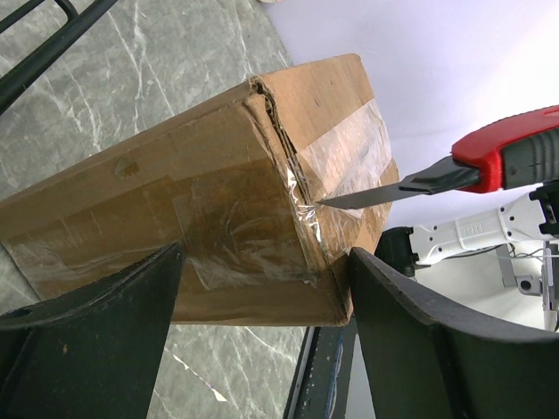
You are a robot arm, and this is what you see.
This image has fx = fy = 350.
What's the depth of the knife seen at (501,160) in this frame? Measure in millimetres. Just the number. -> 102
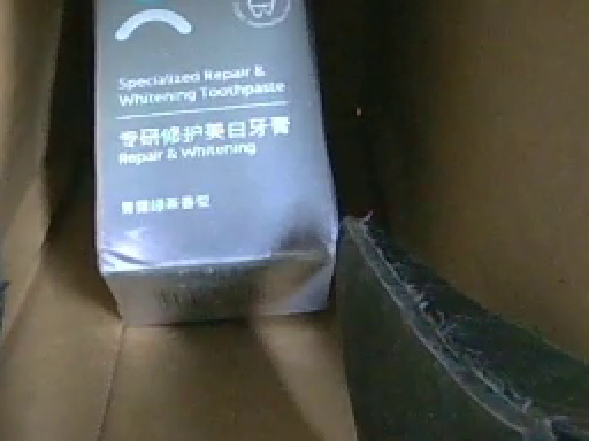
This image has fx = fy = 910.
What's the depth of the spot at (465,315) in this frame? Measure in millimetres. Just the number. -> 105
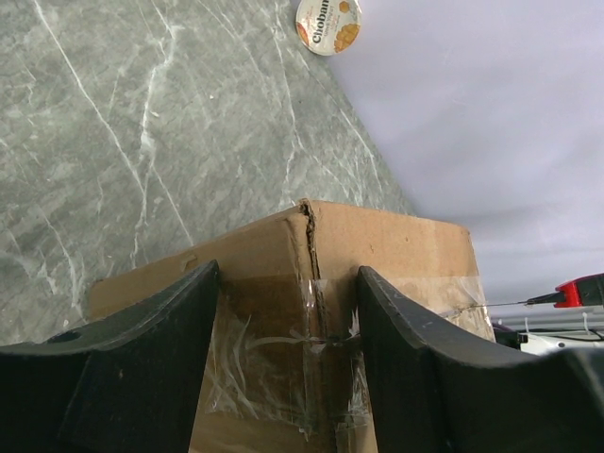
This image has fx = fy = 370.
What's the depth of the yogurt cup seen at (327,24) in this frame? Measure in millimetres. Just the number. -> 544
